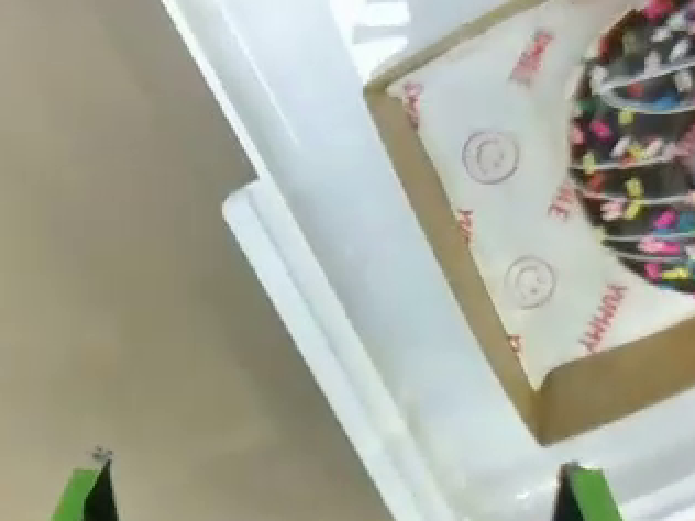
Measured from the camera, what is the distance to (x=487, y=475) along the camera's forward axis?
0.960 feet

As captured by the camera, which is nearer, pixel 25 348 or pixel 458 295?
pixel 458 295

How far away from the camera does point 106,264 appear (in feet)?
0.92

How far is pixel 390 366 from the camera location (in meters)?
0.28

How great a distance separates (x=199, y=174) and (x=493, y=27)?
0.358 feet

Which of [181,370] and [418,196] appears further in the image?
[181,370]

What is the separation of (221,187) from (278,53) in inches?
2.03

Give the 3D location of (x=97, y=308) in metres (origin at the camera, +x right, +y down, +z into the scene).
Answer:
(-0.093, 0.018, 0.287)

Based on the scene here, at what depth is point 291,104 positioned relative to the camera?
24.9 centimetres

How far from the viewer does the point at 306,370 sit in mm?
288

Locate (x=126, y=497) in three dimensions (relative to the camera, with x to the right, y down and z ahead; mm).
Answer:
(-92, 99, 315)

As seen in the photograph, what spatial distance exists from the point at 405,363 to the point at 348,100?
9.3 centimetres

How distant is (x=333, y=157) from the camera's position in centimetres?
25.4

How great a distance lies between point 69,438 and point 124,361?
4.7cm

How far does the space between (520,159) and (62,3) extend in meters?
0.16

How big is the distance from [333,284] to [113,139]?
3.58 inches

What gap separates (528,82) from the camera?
245mm

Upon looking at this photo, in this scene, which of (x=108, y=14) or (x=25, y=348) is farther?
(x=25, y=348)

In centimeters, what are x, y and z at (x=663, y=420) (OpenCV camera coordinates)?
(11.9, 5.9, 27.9)

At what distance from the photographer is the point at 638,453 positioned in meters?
0.28

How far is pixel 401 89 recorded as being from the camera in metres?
0.24
